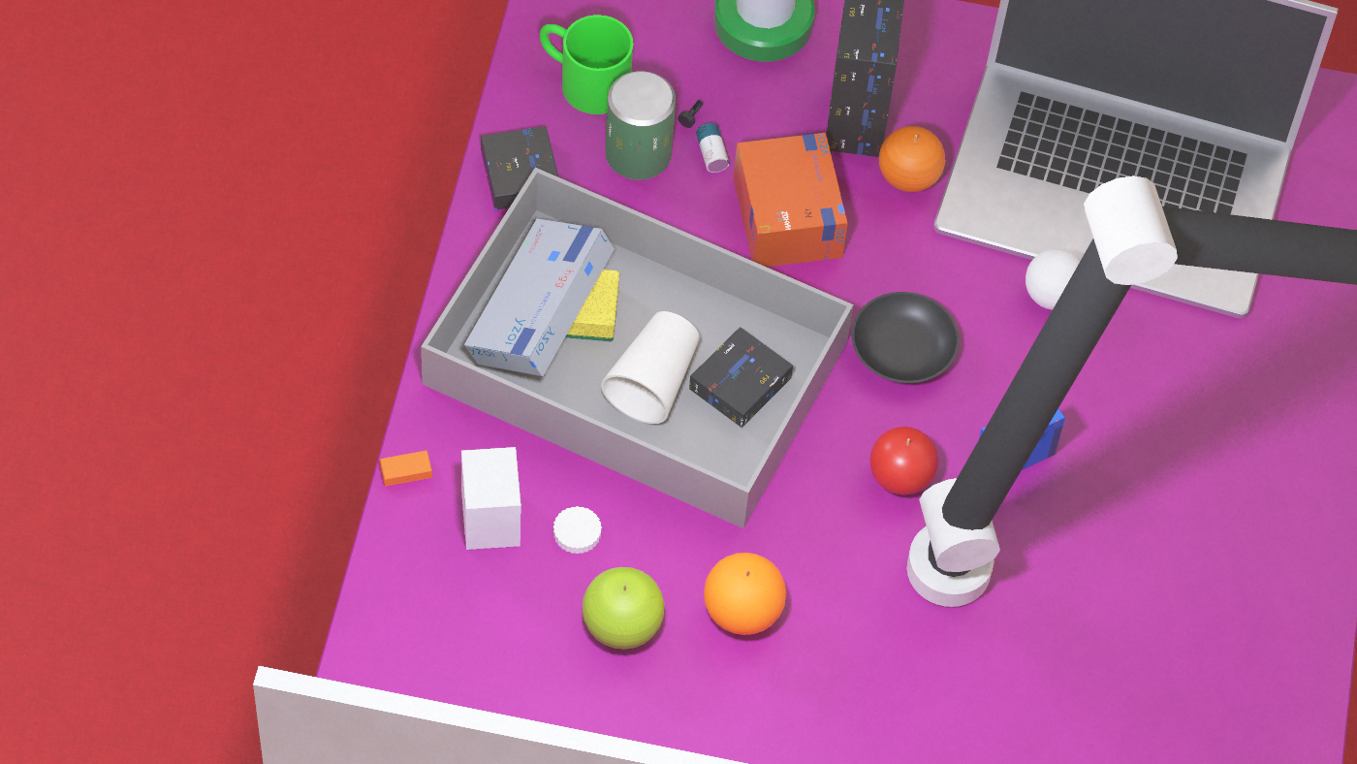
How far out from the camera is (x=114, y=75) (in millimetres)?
4675

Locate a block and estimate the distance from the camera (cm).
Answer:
[405, 468], 357.0 cm

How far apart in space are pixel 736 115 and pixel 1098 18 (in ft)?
1.371

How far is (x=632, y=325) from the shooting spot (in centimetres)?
369.3

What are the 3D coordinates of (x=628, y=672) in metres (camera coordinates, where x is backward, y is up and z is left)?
(-3.475, -0.295, 0.051)

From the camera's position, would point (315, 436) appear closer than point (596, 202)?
No

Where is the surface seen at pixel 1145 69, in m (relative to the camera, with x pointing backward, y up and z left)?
(-3.823, 0.349, -0.521)

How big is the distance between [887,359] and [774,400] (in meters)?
0.134

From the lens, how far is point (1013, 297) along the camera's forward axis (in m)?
3.740

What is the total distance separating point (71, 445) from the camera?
4364 millimetres

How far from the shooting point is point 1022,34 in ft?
12.592

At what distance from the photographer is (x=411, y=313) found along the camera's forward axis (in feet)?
14.746

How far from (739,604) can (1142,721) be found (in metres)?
0.428

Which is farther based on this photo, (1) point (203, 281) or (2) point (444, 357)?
(1) point (203, 281)

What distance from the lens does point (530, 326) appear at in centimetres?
358.1

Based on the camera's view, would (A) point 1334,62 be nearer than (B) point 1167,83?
No

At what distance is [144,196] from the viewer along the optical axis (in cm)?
457.2

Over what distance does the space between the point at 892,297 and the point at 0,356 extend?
1.325 meters
